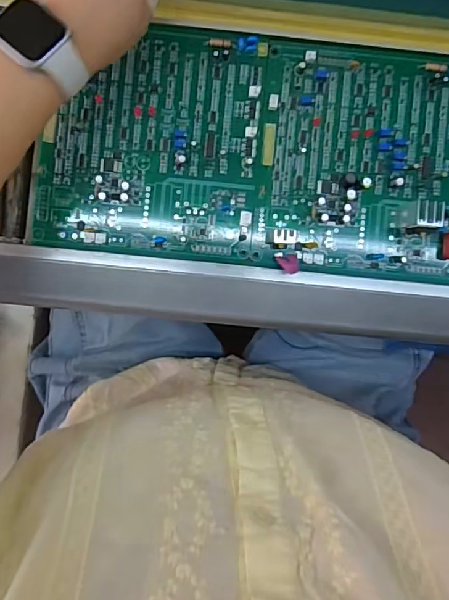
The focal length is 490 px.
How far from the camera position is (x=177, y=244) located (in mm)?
402

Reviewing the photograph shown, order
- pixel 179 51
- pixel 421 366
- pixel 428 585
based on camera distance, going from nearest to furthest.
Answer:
pixel 428 585, pixel 179 51, pixel 421 366

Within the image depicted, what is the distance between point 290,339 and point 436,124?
0.945 feet

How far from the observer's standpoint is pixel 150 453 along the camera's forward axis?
0.290m

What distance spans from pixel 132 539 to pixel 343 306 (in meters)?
0.271

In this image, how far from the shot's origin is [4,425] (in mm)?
624

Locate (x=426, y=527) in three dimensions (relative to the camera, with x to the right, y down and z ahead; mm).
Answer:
(102, 113, 263)

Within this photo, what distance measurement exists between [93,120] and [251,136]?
0.429ft

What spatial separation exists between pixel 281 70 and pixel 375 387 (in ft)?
1.120

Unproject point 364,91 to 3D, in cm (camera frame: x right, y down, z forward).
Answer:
(11.6, -17.6, 39.4)

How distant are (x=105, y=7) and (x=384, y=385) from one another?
0.444m

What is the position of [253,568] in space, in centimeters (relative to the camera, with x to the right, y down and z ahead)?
(1.3, 12.2, 24.1)

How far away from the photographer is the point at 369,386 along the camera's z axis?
54.5 centimetres

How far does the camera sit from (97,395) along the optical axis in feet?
1.717

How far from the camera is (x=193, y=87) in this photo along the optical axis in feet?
1.277

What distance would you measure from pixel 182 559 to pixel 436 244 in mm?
312

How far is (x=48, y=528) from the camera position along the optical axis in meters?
0.238

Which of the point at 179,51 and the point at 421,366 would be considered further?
the point at 421,366

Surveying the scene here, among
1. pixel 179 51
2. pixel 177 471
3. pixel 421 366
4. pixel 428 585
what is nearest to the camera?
pixel 428 585

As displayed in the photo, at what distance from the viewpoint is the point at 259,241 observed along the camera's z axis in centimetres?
40.6

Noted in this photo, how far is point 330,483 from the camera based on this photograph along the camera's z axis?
28.7 centimetres

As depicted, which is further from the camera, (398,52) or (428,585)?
(398,52)

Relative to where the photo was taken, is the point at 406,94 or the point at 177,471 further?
the point at 406,94
